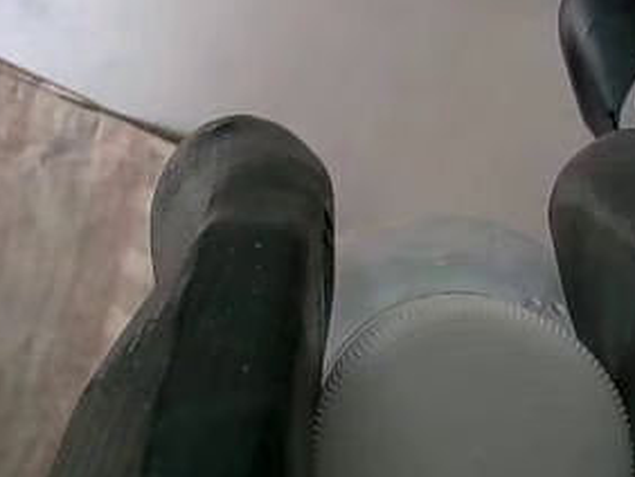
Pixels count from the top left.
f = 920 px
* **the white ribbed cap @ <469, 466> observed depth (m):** 0.074
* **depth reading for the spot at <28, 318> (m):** 0.778
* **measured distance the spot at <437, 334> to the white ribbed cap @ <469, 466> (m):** 0.011
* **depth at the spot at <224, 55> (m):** 0.661
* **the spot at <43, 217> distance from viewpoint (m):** 0.744
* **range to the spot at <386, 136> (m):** 0.647
